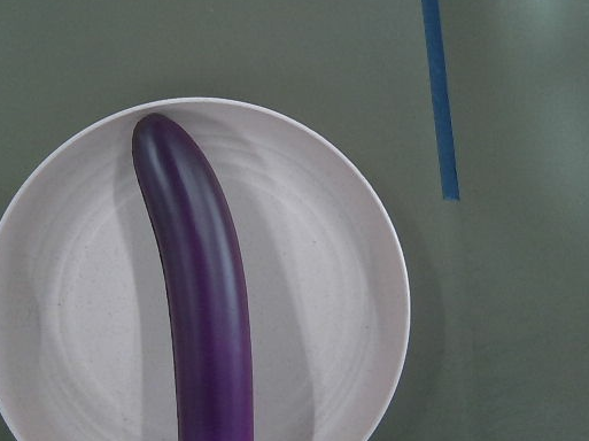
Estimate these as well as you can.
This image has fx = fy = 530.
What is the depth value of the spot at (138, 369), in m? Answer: around 0.30 m
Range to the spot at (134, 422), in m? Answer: around 0.30 m
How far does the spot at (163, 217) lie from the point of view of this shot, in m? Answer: around 0.27 m
